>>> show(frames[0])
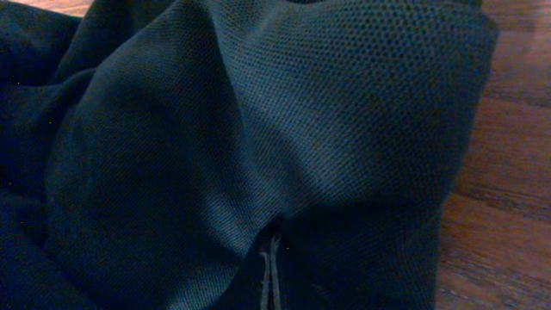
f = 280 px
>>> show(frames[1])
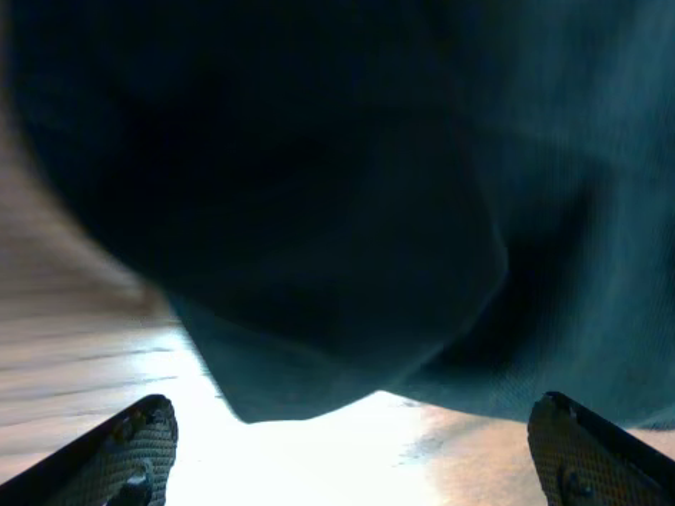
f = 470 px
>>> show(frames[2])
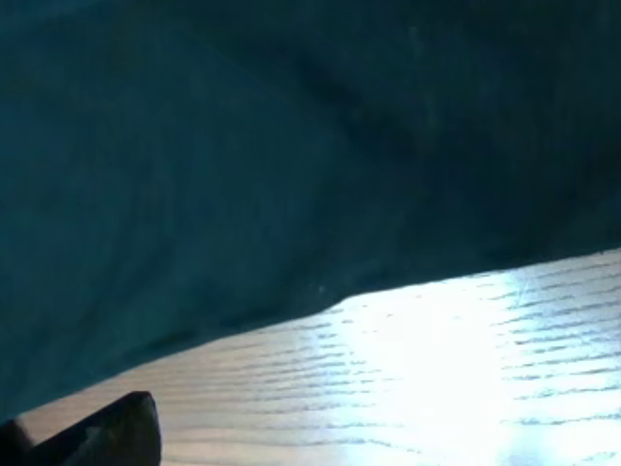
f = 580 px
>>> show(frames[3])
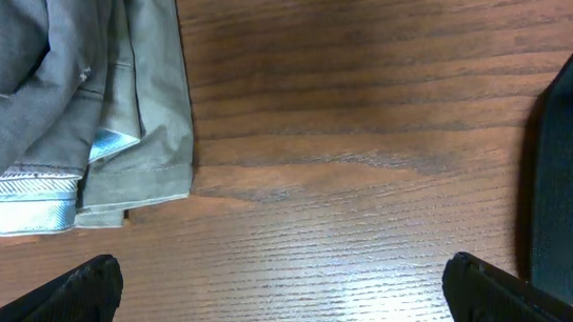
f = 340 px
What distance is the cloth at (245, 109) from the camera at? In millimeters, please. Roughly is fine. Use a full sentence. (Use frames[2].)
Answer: The cloth at (245, 109) is at a depth of 229mm.
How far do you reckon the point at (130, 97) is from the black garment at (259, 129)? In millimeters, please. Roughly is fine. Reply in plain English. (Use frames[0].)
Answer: Straight-line distance, the point at (130, 97) to the black garment at (259, 129): 59mm.
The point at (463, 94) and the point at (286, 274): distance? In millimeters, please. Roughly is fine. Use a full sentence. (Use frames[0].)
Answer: The real-world distance between the point at (463, 94) and the point at (286, 274) is approximately 62mm.
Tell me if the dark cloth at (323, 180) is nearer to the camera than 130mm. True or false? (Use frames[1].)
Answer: true
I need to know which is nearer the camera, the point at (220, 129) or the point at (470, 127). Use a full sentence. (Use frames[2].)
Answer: Between the point at (220, 129) and the point at (470, 127), the one closer to the camera is the point at (470, 127).
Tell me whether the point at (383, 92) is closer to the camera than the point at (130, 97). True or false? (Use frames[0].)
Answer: true
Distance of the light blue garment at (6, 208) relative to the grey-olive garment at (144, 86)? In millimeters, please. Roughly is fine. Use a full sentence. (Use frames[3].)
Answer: Measured in 3D, the distance from the grey-olive garment at (144, 86) to the light blue garment at (6, 208) is 87mm.
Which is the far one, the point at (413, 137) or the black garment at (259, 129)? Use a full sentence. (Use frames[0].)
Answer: Comparing how far the point at (413, 137) and the black garment at (259, 129) are from the camera, the farther is the black garment at (259, 129).
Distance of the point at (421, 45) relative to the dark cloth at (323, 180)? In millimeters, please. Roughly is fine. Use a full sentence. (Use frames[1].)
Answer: The dark cloth at (323, 180) and the point at (421, 45) sit about 37mm from each other.
